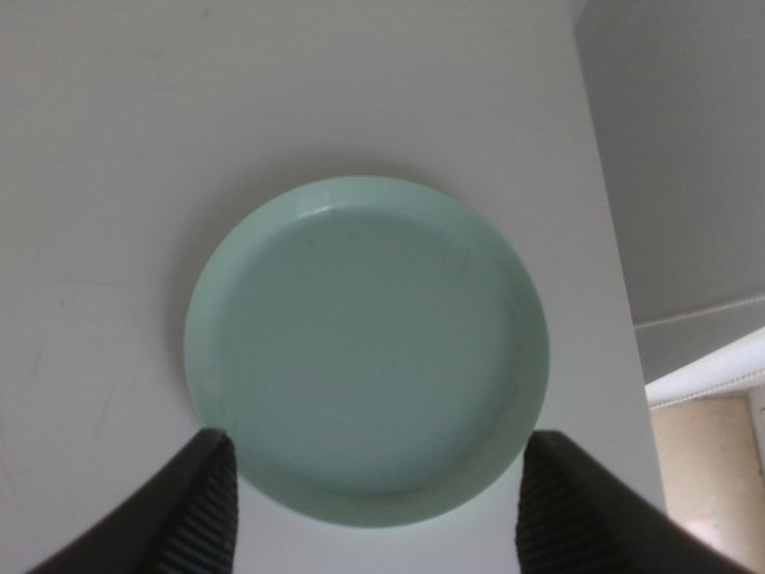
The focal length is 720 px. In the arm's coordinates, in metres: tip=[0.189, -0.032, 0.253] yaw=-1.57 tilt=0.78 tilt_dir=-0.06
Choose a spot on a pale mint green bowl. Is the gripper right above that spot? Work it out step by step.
Pale mint green bowl: pixel (367, 351)
Going straight down, the gripper lands at: (327, 573)
Offset right in the picture ≈ 0.019 m
Offset up in the picture ≈ 0.107 m
Picture right, in the arm's axes = (cos(yaw), sin(yaw)) = (cos(-1.57), sin(-1.57)) = (0.001, -1.000)
Picture up, in the arm's axes = (-sin(yaw), cos(yaw)) = (1.000, 0.001)
Move = offset right * picture right + offset up * picture up = 0.019 * (0.001, -1.000) + 0.107 * (1.000, 0.001) = (0.107, -0.019) m
New position = tip + move = (0.189, -0.032) + (0.107, -0.019) = (0.296, -0.051) m
Length of the move = sqrt(0.107^2 + (-0.019)^2) = 0.109 m
Lined up (within 0.02 m)? 0.109 >= 0.02, so no
